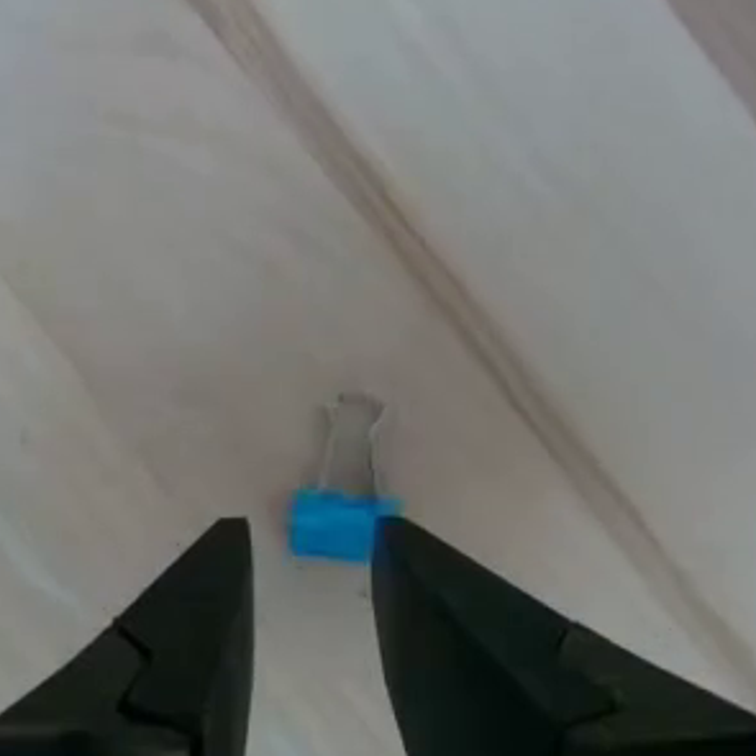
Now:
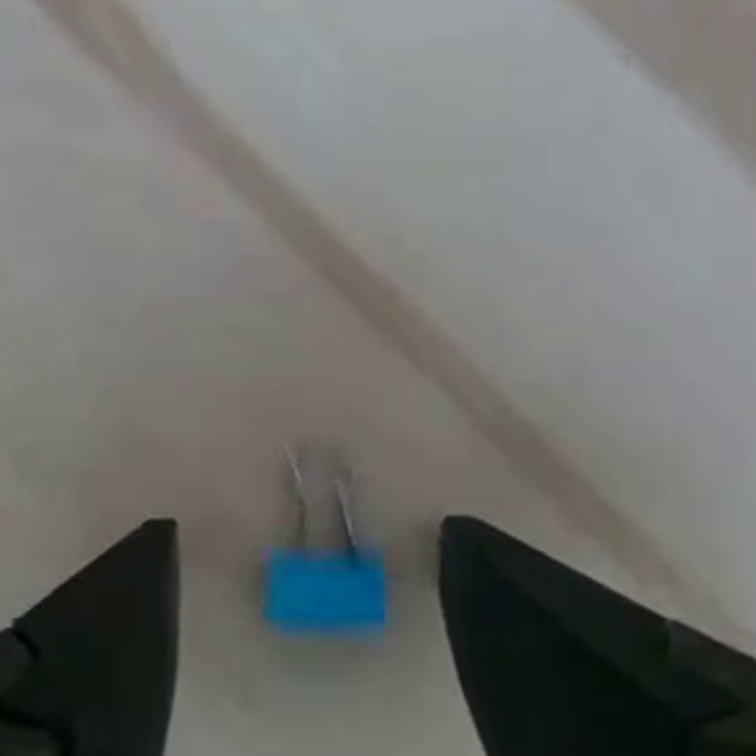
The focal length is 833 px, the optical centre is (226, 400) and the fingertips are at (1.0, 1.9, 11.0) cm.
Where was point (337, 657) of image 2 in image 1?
[346, 585]
